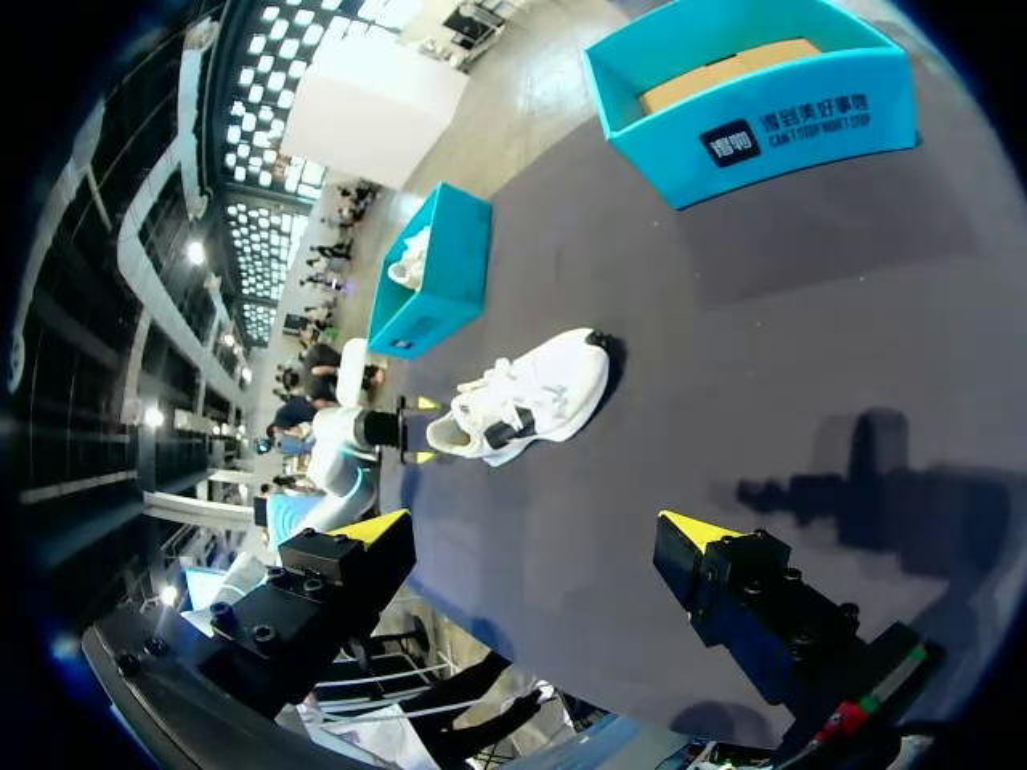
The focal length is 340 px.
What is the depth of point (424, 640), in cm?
232.0
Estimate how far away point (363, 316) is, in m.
4.75
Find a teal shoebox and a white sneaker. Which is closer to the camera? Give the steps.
Teal shoebox: at (411, 321), depth ≈ 66.1 cm
White sneaker: at (543, 393), depth ≈ 37.1 cm
Compare the depths: 37.1 < 66.1
Closer: white sneaker
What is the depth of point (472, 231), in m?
0.65
